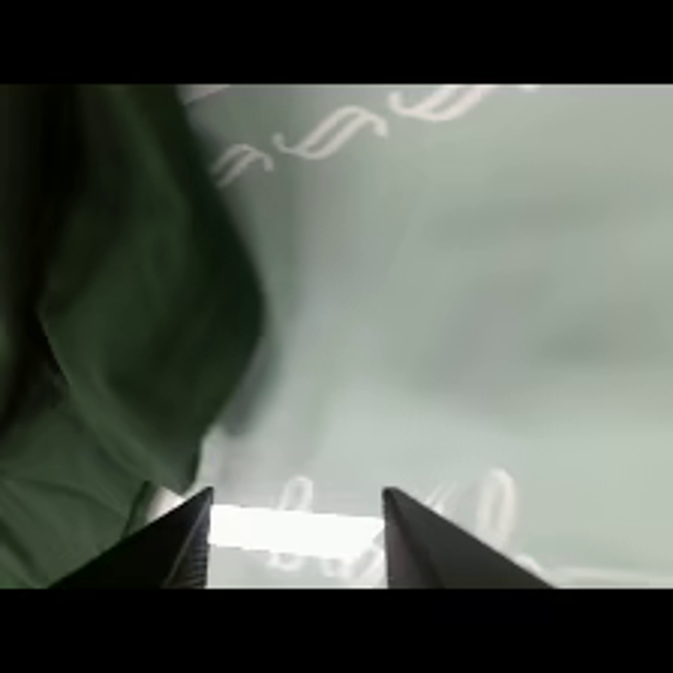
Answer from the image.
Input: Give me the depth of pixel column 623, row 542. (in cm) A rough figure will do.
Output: That's 17 cm.
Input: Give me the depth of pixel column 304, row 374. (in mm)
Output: I'd estimate 206 mm.
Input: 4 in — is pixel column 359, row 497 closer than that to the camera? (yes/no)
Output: No
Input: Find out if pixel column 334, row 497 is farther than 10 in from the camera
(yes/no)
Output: No
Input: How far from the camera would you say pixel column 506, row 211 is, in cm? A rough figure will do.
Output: It's roughly 16 cm from the lens.
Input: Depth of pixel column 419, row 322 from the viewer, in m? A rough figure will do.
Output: 0.18 m from the camera.
